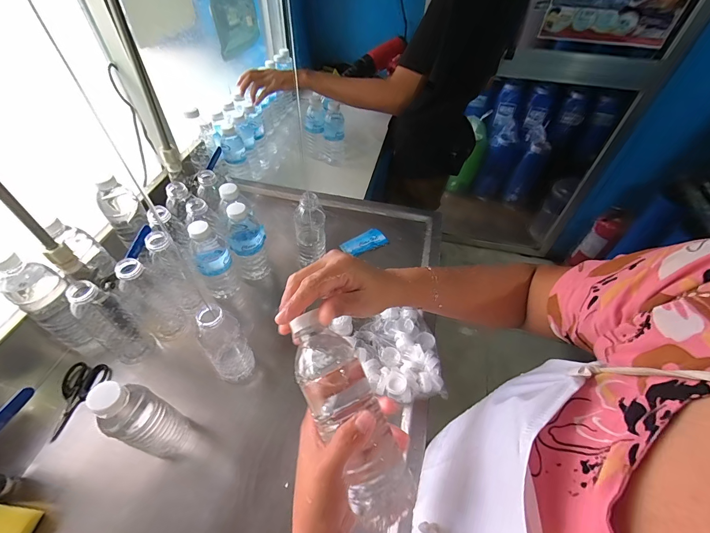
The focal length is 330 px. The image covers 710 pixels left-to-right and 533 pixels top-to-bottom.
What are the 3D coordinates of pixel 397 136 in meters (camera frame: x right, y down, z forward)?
(0.135, -0.408, 1.026)

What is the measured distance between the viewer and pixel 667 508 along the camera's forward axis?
6.51 inches

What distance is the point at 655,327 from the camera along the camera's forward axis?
0.23 m

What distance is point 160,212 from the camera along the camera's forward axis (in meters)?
0.53

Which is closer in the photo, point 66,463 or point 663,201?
point 66,463

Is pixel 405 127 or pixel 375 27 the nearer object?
pixel 405 127

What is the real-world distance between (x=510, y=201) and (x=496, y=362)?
4.288 feet

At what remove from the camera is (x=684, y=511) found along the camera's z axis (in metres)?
0.16

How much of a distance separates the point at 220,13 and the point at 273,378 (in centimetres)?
90.6

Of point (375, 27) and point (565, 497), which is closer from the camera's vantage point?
point (565, 497)

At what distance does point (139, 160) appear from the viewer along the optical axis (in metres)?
0.68

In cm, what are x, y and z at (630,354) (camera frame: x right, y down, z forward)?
(20.0, 6.3, 23.8)

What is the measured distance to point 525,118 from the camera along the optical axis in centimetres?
212.4

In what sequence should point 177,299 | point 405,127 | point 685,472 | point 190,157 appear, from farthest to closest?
point 405,127 > point 190,157 > point 177,299 > point 685,472

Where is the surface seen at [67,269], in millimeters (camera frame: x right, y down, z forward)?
(-396, 5, 452)

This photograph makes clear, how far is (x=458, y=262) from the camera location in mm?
1913

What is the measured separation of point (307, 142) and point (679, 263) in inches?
35.23

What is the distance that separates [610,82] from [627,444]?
149.3 cm

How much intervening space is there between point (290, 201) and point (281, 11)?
2.605 ft

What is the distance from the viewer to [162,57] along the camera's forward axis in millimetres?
706

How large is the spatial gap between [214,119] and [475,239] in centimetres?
155.4

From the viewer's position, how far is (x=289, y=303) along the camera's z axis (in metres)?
0.27

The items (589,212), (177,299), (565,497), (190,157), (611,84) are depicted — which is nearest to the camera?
(565,497)
